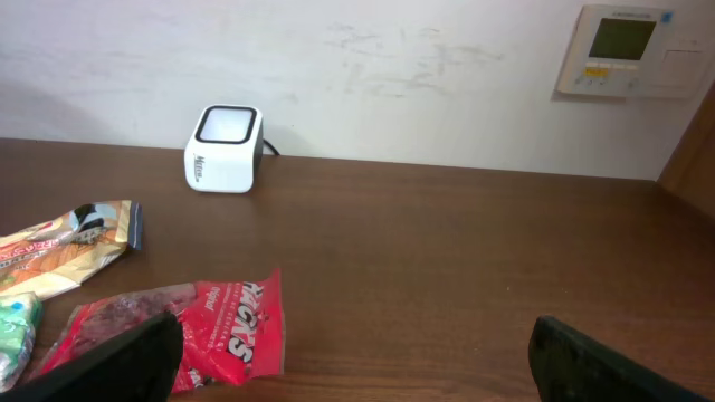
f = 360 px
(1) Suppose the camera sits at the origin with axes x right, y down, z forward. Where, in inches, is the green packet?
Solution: (-9.9, 3.2, 10.6)
